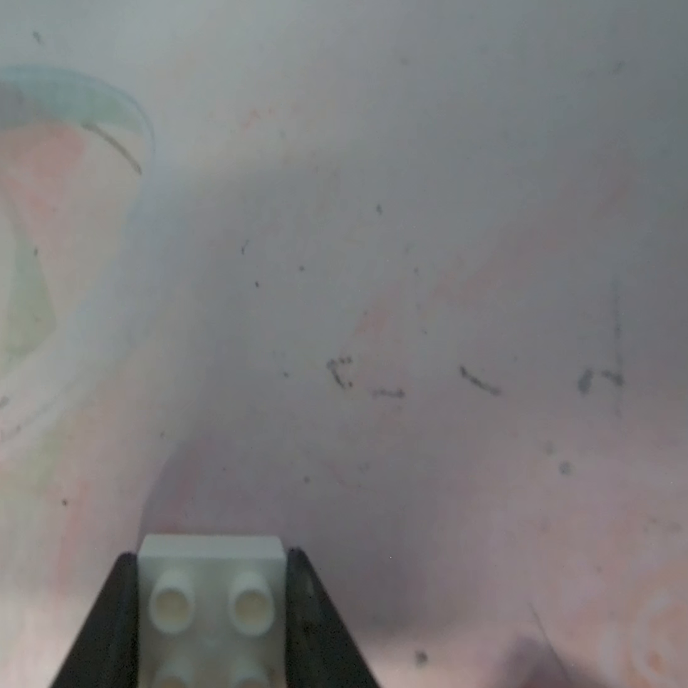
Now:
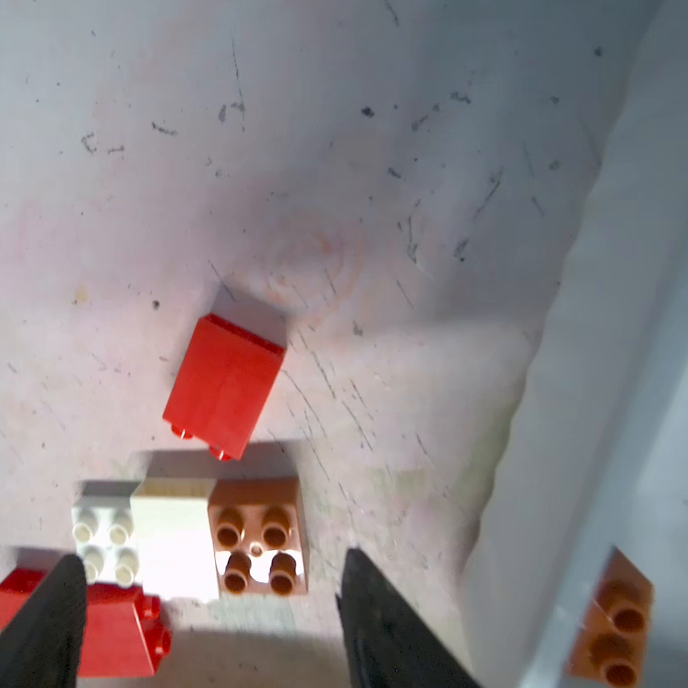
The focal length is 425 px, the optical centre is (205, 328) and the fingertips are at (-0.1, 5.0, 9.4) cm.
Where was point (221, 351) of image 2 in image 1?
out of view
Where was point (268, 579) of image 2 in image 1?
out of view
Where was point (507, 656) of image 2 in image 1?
out of view
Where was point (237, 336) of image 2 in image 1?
out of view
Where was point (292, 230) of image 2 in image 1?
[681, 585]
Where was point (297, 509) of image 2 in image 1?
out of view
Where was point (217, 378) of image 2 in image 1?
out of view
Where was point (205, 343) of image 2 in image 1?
out of view
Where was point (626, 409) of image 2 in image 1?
out of view
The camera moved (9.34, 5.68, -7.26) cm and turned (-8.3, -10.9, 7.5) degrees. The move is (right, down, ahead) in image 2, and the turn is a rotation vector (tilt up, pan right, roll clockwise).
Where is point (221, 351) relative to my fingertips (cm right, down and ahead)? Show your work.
Match in image 1: out of view, so can't triangulate
Depth ≈ 14.5 cm
Right of the camera = (x - centre x) · depth / focal length = (221 - 205) · 14.5 / 425 = 0.5 cm
Down from the camera = (y - centre y) · depth / focal length = (351 - 328) · 14.5 / 425 = 0.8 cm
From the fingertips = (right, down, depth) - fingertips = (0.5, 0.8, 14.5) - (-0.1, 5.0, 9.4) = (0.6, -4.2, 5.1) cm
Between the fingers? no
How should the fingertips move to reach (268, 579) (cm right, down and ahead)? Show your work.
Match in image 1: out of view, so can't triangulate
Depth ≈ 14.9 cm
Right of the camera ≈ 2.2 cm
Down from the camera ≈ 8.2 cm
From the fingertips = (right, down, depth) - fingertips = (2.2, 8.2, 14.9) - (-0.1, 5.0, 9.4) = (2.3, 3.2, 5.5) cm
Between the fingers? no
